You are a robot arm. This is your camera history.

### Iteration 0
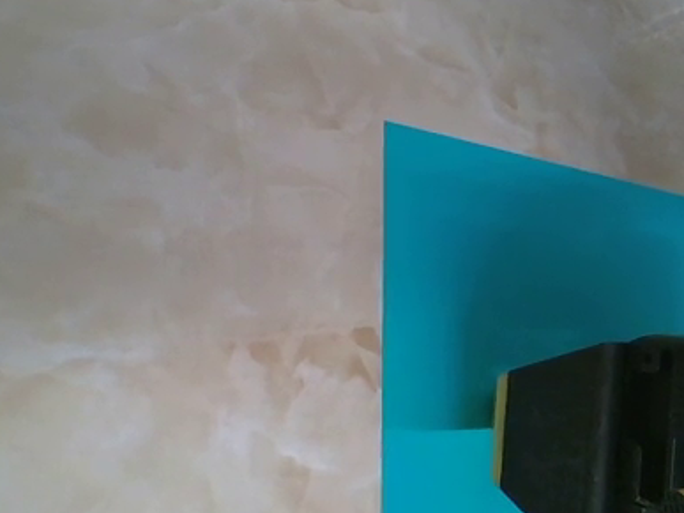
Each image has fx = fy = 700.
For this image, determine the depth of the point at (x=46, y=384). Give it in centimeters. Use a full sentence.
The point at (x=46, y=384) lies at roughly 16.8 cm from the camera.

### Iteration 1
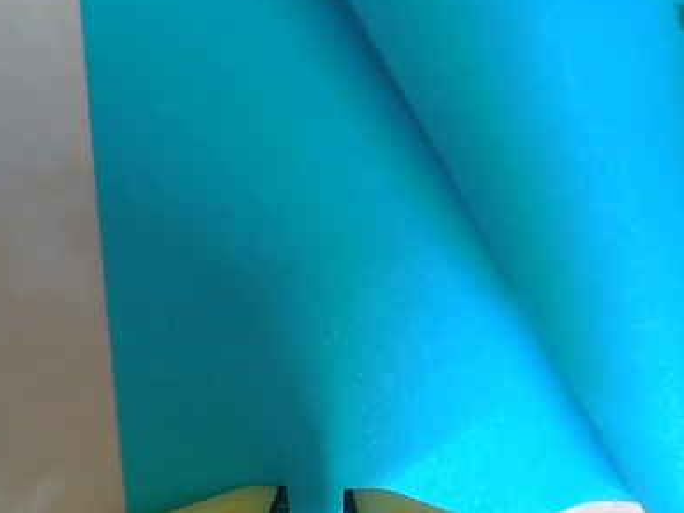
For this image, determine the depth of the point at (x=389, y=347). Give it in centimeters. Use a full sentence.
Relative to the camera, the point at (x=389, y=347) sits at a depth of 9.2 cm.

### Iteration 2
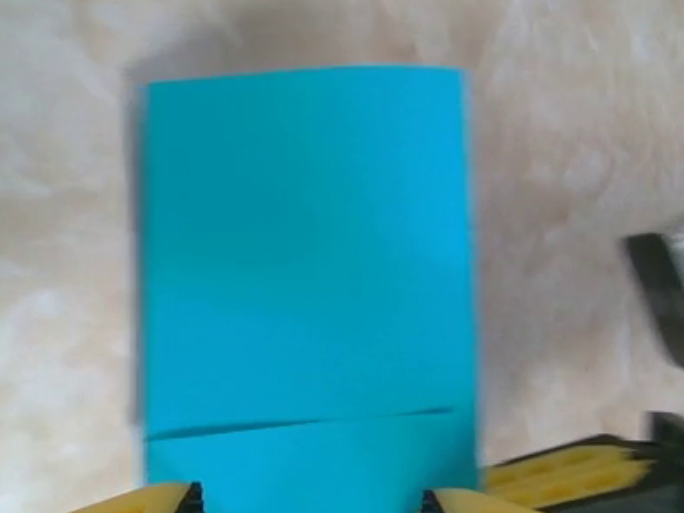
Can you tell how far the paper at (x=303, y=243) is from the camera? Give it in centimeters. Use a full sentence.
The paper at (x=303, y=243) lies at roughly 19.0 cm from the camera.
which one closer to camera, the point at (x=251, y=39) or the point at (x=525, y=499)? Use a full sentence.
In the comparison between the point at (x=251, y=39) and the point at (x=525, y=499), the closer to the camera is the point at (x=525, y=499).

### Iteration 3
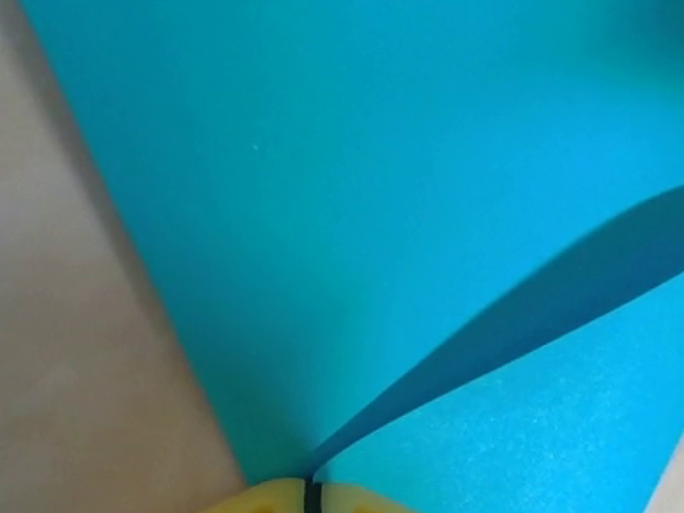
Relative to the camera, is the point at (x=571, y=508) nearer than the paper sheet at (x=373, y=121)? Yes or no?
No
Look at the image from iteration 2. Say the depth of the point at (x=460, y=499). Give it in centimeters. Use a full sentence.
Relative to the camera, the point at (x=460, y=499) sits at a depth of 8.5 cm.

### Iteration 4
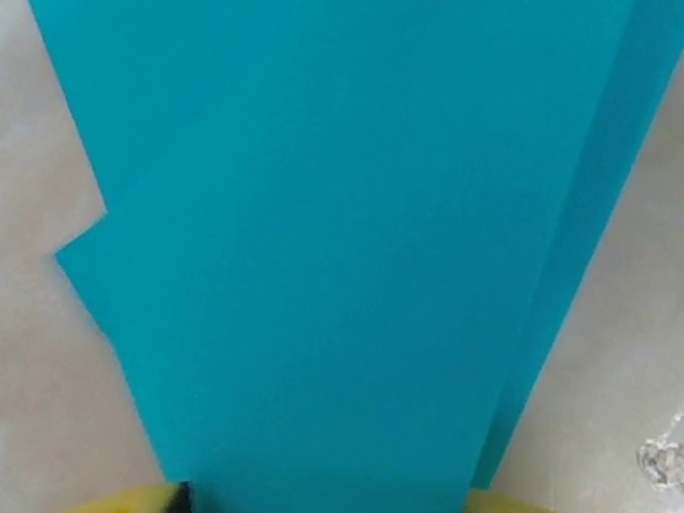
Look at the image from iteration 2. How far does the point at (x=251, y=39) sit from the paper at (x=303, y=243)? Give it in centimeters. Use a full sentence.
The point at (x=251, y=39) lies at a distance from the paper at (x=303, y=243) of about 8.8 cm.
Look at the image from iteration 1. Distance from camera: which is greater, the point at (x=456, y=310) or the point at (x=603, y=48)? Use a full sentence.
Comparing how far the point at (x=456, y=310) and the point at (x=603, y=48) are from the camera, the farther is the point at (x=456, y=310).
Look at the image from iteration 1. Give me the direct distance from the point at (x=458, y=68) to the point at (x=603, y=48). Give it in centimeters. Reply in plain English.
Straight-line distance, the point at (x=458, y=68) to the point at (x=603, y=48): 1.5 cm.
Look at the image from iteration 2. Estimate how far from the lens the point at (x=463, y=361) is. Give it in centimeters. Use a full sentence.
Seen from the camera, the point at (x=463, y=361) lies at a depth of 19.1 cm.
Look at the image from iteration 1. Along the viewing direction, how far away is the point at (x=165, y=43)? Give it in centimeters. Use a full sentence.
From the lens, the point at (x=165, y=43) is about 6.4 cm away.
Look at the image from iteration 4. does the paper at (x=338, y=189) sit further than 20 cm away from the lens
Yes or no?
No
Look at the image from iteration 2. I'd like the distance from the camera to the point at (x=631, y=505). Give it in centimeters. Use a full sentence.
Looking through the camera, the point at (x=631, y=505) is about 16.2 cm away.
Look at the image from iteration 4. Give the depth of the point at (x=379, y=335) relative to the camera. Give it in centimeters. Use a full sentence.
Along the camera's viewing axis, the point at (x=379, y=335) is 9.5 cm out.
